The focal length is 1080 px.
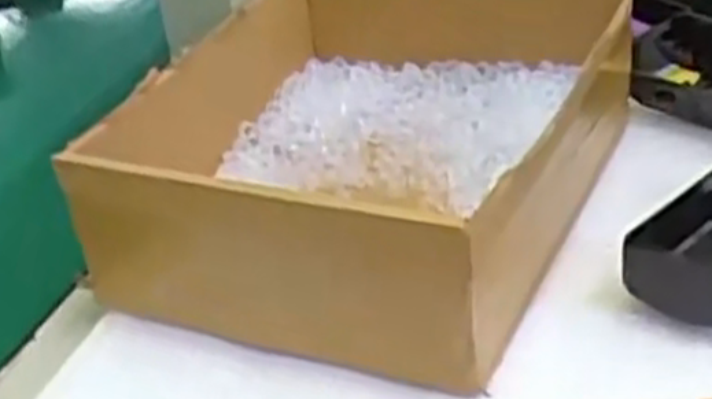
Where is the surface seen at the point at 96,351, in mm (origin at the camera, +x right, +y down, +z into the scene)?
(-101, 59, 417)

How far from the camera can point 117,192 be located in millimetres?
396

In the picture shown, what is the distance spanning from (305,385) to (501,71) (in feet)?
0.646

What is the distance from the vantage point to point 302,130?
1.721ft

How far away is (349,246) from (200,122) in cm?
15.8

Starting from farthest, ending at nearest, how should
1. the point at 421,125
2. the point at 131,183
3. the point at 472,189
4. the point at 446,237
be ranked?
the point at 421,125 > the point at 472,189 > the point at 131,183 > the point at 446,237

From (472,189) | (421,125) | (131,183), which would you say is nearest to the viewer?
(131,183)

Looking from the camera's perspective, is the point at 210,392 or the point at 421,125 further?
the point at 421,125

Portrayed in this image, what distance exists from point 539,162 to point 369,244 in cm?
6.8

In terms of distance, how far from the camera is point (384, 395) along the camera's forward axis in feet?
1.257

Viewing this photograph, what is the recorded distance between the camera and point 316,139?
20.56 inches

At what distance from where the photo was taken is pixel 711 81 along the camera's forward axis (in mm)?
515

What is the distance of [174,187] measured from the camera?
1.243ft

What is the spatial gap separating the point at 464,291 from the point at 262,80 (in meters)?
0.223

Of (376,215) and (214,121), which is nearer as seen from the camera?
(376,215)

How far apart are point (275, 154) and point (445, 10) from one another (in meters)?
0.110

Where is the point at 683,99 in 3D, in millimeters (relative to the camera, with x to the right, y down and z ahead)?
(148, -45, 496)

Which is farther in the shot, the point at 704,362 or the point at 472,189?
the point at 472,189

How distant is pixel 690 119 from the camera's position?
19.72 inches

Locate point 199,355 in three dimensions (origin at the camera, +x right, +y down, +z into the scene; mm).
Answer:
(-60, 60, 409)

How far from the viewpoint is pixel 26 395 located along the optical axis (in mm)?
421

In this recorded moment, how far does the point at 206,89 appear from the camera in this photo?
0.487 m
